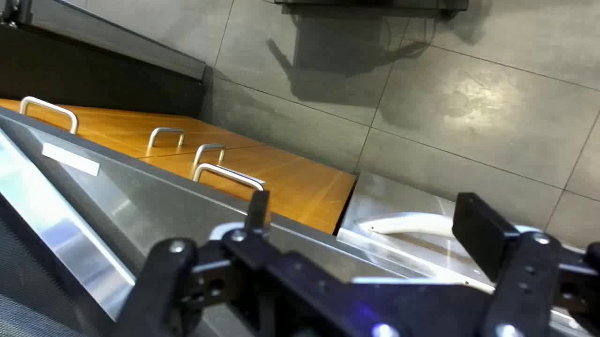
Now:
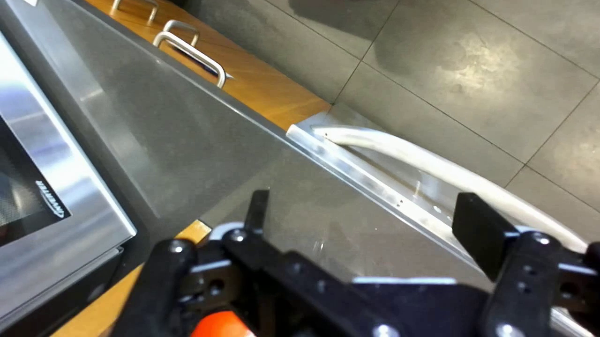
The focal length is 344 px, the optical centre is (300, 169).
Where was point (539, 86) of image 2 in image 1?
[550, 112]
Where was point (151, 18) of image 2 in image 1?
[180, 144]
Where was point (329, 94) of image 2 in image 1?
[348, 164]
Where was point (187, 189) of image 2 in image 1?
hidden
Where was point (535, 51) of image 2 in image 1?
[534, 81]
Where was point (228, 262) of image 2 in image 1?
on the gripper
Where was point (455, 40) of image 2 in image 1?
[454, 89]
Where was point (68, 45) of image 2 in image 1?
[128, 202]
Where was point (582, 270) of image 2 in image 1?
on the gripper
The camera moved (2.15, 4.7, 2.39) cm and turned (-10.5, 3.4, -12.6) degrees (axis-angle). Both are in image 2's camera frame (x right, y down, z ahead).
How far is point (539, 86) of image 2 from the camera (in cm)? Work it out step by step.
Match in image 1: (550, 112)
Lens distortion: small
With the camera's turn undone = (550, 112) rotated by (10.5, -3.4, 12.6) degrees = (541, 103)
Disparity in y = 103 - 86 = 17 px
Pixels from centre = 103 - 169 = -66 px
Depth = (focal length * move down - pixels from centre * move ahead) / disparity = (344 * 4.7 - (-66) * 2.39) / 17 = (1616.8 - (-157.74)) / 17 = 1774.54 / 17 = 104.4 cm
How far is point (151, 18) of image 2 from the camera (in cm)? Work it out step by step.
Match in image 1: (180, 144)
Lens distortion: small
With the camera's turn undone = (180, 144) rotated by (10.5, -3.4, 12.6) degrees = (168, 48)
Disparity in y = 48 - 18 = 30 px
Pixels from centre = 48 - 169 = -121 px
Depth = (focal length * move down - pixels from centre * move ahead) / disparity = (344 * 4.7 - (-121) * 2.39) / 30 = (1616.8 - (-289.19)) / 30 = 1905.99 / 30 = 63.5 cm
